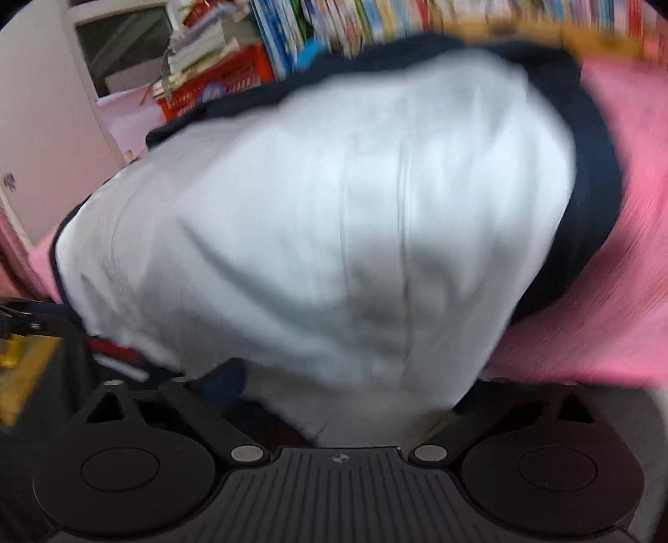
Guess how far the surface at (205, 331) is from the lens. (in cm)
roughly 12.2 cm
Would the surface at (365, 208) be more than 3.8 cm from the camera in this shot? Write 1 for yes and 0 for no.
1
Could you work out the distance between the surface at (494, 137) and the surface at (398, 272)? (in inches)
roughly 1.7 in
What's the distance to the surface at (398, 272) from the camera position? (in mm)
roughly 78 mm
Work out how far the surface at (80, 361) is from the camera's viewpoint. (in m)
roughly 0.239 m
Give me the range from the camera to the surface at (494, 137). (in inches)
roughly 2.6 in
